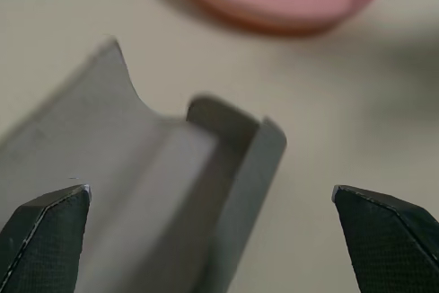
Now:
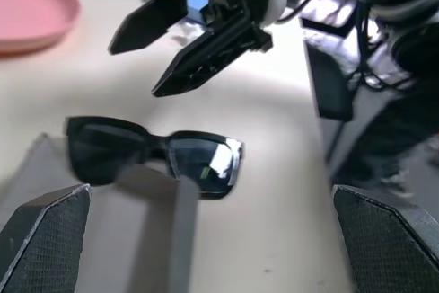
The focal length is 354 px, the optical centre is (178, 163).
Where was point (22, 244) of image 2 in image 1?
on the gripper
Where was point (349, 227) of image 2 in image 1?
on the gripper
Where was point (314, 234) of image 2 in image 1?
out of view
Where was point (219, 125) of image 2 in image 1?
out of view
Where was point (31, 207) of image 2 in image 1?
on the gripper
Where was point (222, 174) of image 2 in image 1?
out of view
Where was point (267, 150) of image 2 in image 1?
out of view
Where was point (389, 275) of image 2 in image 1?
on the gripper
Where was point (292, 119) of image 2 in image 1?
out of view
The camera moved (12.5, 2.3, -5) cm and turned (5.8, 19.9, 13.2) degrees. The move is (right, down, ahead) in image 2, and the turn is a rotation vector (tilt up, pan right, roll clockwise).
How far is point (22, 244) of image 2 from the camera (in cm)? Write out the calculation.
In image 1: it moves with the camera, so can't triangulate
Depth by eye ≈ 6.6 cm
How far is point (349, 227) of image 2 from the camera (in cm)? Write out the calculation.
In image 1: it moves with the camera, so can't triangulate
Depth by eye ≈ 9.4 cm
